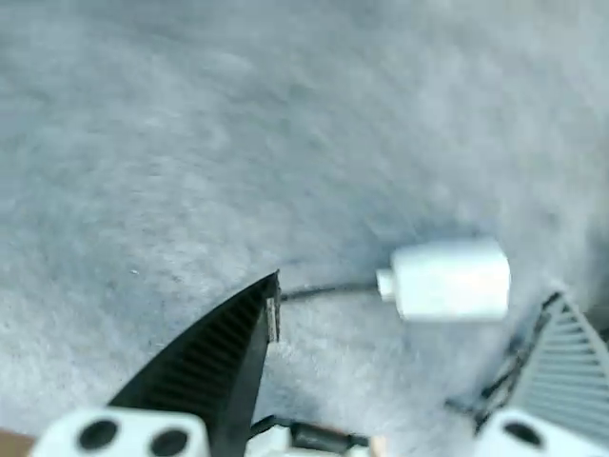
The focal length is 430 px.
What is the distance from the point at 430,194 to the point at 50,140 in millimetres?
190

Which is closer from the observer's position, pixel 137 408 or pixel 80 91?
pixel 137 408

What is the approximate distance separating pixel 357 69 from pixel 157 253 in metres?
0.141

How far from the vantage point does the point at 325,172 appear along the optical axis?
0.693 ft

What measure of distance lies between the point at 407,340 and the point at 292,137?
0.130 meters

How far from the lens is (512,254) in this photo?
8.71 inches

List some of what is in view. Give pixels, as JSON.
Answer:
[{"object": "lone outlet socket", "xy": [447, 280]}]

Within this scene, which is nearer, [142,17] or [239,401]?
[239,401]

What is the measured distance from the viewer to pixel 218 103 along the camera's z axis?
0.203 m

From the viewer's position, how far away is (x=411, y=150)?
20.5cm

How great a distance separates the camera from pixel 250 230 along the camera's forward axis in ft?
0.741

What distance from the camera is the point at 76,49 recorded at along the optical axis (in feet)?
0.648

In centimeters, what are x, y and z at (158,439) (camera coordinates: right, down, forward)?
(-2.4, 3.5, 7.2)

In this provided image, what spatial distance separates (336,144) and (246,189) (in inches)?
1.99

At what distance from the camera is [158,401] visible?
3.25 inches

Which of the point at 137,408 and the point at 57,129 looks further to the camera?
the point at 57,129

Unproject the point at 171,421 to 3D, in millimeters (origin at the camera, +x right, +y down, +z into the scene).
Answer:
(-23, 33, 74)

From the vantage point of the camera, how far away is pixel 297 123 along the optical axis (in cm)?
20.4
